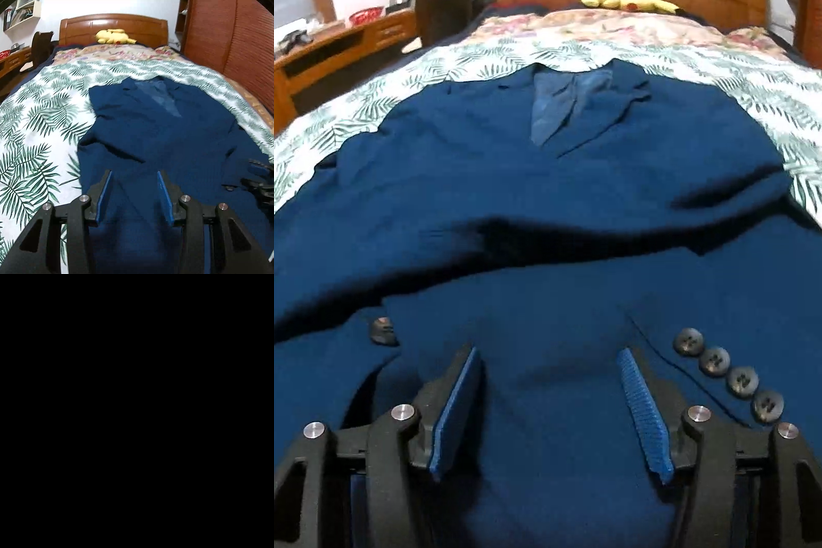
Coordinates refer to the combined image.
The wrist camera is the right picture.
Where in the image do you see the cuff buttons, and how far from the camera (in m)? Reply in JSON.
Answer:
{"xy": [743, 381], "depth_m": 0.101}

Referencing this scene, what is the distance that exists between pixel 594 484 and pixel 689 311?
0.084 meters

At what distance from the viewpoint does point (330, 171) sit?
26.1cm

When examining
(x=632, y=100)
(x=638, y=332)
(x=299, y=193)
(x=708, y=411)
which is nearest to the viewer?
(x=708, y=411)

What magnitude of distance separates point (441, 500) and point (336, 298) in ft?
0.375

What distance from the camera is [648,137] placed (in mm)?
250

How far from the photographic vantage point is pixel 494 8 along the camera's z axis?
1209mm

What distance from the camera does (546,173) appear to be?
0.210m

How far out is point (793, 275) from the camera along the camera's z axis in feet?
0.446

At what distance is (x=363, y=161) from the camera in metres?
0.251

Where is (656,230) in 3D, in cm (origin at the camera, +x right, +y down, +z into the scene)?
(5.7, -2.3, 15.8)

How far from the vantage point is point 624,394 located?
107 millimetres

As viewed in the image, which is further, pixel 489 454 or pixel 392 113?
pixel 392 113

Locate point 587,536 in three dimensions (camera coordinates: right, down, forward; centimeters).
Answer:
(1.2, 7.8, 7.0)

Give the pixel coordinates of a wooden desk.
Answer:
(275, 78)

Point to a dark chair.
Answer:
(445, 1)

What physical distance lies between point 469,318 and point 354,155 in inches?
9.72

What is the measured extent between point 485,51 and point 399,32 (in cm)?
113.6

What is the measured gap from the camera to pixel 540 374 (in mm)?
114

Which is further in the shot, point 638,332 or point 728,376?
point 638,332

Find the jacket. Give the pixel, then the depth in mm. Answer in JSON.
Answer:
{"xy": [559, 186], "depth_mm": 192}
